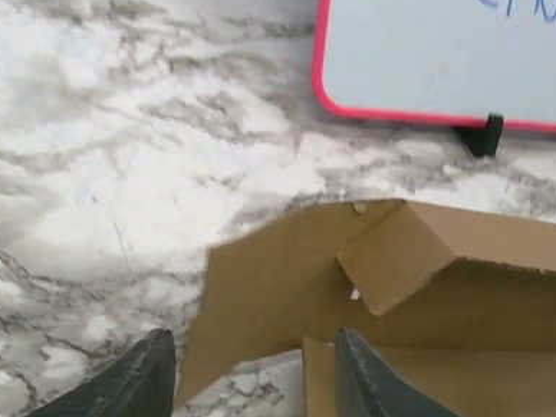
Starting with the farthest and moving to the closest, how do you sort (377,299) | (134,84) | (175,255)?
(134,84), (175,255), (377,299)

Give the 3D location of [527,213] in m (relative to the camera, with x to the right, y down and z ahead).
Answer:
(0.190, 0.004, 0.473)

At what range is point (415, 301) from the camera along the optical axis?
310mm

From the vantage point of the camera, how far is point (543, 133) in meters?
0.553

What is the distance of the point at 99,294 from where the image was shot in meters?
0.296

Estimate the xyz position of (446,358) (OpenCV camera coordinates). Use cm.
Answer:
(9.3, 8.3, 33.7)

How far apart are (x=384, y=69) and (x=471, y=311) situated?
7.12 inches

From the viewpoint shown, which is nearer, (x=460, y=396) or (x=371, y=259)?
(x=371, y=259)

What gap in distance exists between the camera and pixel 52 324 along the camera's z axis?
27.9 cm

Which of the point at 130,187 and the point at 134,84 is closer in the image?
the point at 130,187

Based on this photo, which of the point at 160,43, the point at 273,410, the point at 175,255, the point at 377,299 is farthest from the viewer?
the point at 160,43

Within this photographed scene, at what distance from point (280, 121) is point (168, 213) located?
0.389 ft

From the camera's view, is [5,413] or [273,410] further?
[273,410]

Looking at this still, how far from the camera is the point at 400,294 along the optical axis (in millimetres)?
235

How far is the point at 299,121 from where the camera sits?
0.431 m

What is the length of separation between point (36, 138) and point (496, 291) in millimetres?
254

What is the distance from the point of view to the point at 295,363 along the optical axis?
31.5cm

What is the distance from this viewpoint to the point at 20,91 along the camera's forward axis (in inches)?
13.84

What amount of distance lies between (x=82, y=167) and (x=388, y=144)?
0.220 meters

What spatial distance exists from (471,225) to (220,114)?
199 millimetres

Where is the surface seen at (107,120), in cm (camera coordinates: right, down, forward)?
(-9.8, -5.0, 36.3)

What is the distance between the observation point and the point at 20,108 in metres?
0.344

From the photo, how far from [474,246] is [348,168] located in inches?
7.31
